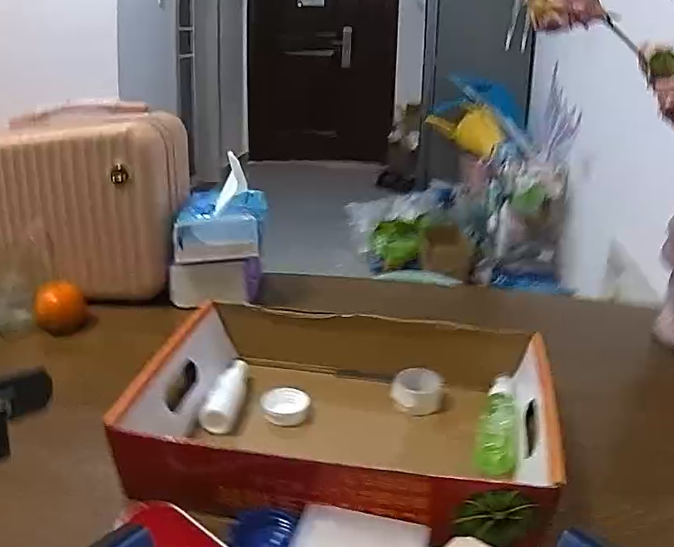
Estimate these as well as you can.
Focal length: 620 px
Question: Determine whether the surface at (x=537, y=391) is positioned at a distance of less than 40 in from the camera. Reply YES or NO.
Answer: YES

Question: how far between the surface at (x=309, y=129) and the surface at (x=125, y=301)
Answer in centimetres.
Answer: 431.1 cm

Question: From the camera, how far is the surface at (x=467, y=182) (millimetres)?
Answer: 2912 mm

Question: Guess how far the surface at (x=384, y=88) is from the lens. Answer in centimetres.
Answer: 473.5 cm

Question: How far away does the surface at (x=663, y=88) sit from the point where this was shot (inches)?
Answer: 19.8 in

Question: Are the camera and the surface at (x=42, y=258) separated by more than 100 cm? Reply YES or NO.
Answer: NO

